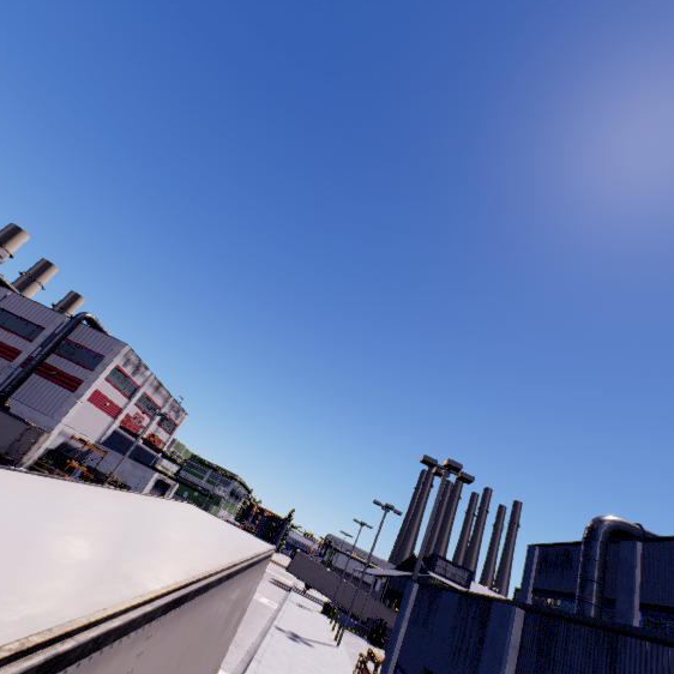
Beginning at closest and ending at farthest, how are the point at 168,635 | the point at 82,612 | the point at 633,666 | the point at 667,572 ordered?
the point at 82,612
the point at 168,635
the point at 633,666
the point at 667,572

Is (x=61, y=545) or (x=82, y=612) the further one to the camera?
(x=61, y=545)

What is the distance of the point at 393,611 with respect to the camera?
47054 millimetres

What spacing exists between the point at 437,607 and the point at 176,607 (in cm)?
1052

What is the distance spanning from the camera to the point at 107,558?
3.15 m

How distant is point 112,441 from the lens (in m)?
49.1

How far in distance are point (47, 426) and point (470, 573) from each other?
49625 mm

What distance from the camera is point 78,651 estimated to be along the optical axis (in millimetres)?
2005

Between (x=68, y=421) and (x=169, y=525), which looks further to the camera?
(x=68, y=421)

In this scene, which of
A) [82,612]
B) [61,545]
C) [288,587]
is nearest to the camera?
[82,612]

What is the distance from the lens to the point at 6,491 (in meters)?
3.68

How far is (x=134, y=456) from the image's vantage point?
55.4 m

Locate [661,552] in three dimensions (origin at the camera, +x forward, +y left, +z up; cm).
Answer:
(1372, -1230, -819)

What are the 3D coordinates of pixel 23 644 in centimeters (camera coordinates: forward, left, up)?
(158, 128, -126)

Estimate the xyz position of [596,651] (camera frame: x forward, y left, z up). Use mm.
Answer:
(4899, -3522, -4278)

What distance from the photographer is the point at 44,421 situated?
39.6 meters

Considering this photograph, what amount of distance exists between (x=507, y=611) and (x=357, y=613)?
1951 inches

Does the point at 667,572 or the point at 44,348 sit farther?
the point at 44,348

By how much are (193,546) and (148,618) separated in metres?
2.60

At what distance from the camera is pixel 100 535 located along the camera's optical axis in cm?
368

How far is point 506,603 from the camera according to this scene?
7.13 metres

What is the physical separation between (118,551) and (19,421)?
3696 cm

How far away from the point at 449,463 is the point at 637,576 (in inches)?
321
